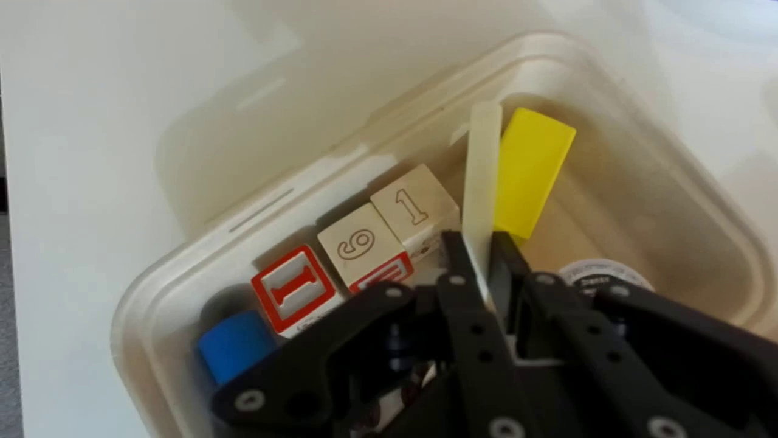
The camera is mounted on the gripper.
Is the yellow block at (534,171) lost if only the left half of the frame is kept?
yes
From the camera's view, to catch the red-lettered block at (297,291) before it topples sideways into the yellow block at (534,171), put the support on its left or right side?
right
